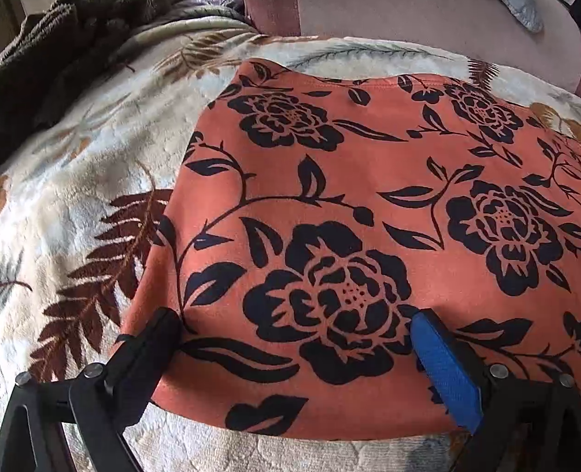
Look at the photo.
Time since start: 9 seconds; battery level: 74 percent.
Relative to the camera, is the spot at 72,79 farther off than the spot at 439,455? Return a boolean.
True
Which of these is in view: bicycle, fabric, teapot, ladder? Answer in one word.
Fabric
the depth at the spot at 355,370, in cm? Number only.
9.2
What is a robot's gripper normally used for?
Grasping and holding objects
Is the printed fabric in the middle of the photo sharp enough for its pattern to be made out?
Yes, the pattern on the fabric is clear and easy to make out.
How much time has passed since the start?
9 seconds have passed since the start.
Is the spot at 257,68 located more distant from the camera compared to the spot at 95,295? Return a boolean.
True
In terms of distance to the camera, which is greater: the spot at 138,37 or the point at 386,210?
spot at 138,37
